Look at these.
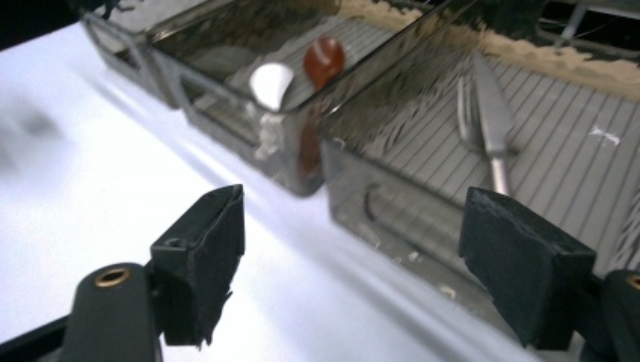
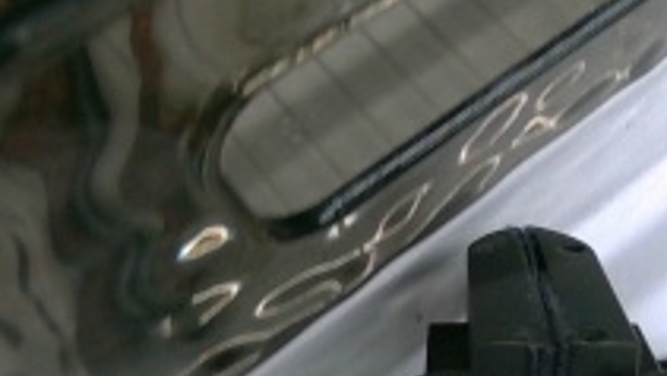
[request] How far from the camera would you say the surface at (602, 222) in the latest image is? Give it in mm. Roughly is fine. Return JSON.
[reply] {"result_mm": 112}
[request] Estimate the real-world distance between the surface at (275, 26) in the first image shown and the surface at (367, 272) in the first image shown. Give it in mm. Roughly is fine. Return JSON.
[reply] {"result_mm": 274}
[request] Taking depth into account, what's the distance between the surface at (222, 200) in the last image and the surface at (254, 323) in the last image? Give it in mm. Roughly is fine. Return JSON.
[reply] {"result_mm": 34}
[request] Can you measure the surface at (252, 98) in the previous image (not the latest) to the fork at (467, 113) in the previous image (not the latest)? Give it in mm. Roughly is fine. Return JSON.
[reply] {"result_mm": 171}
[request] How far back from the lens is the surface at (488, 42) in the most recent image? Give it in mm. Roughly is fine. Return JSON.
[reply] {"result_mm": 128}
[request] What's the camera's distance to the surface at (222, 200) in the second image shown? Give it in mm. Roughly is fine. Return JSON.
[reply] {"result_mm": 70}
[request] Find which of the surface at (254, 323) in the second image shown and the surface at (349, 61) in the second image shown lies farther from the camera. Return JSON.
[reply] {"result": "surface at (349, 61) in the second image shown"}
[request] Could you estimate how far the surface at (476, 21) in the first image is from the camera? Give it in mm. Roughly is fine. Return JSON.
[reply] {"result_mm": 291}
